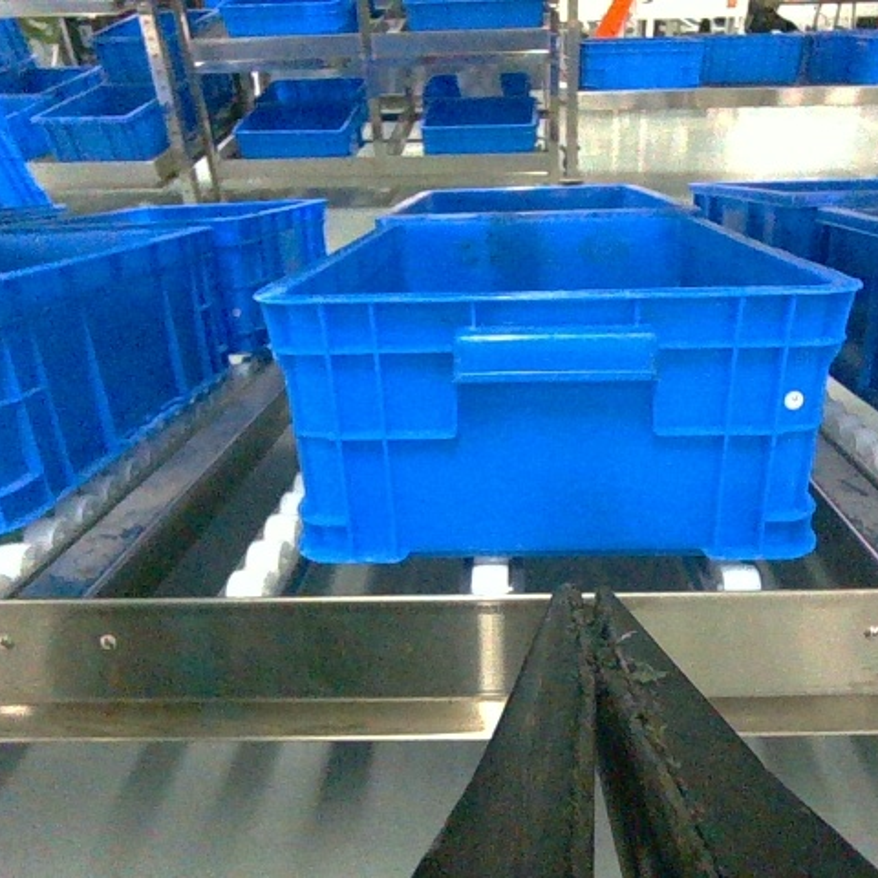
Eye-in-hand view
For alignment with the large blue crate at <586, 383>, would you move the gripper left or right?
right
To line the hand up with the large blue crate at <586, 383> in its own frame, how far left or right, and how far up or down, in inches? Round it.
right by 1, down by 4
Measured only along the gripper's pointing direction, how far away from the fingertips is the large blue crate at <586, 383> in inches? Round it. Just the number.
11
